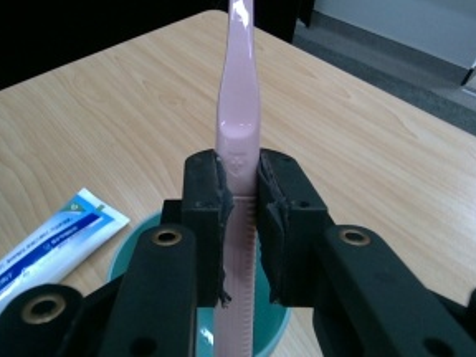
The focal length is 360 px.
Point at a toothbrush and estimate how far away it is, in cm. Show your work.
Position in the image: (238, 95)
Opposite edges: (220, 158), (258, 158)
Span in pixels = 258 - 220 = 38 px
Actual span ~ 1.0 cm
Depth = focal length * actual span / span in pixels = 360 * 1.0 / 38 = 9.5 cm
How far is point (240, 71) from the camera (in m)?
0.096
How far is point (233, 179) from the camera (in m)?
0.097
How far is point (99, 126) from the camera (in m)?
0.396
